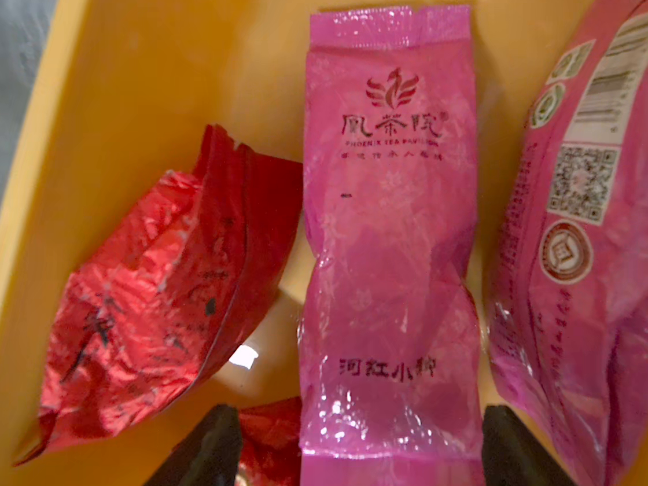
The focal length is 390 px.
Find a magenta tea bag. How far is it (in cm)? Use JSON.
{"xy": [390, 338], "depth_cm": 10.0}
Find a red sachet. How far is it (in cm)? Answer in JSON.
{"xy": [170, 294], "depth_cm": 9.5}
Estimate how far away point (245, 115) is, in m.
0.14
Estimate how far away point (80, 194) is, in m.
0.09
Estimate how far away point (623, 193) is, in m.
0.09
